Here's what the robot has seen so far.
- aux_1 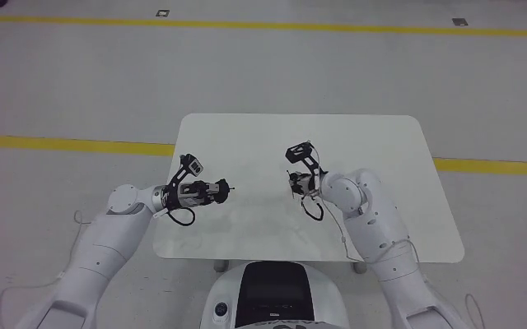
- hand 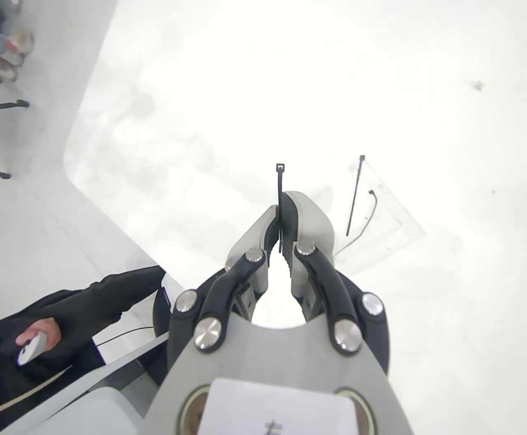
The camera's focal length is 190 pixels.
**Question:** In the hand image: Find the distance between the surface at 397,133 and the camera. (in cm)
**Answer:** 20.5

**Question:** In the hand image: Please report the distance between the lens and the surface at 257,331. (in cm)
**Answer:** 5.8

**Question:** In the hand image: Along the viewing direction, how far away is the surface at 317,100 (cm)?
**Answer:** 22.8

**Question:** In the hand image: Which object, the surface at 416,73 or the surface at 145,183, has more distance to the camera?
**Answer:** surface at 145,183

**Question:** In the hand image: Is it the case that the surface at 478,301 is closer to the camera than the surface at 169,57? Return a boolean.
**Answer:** true

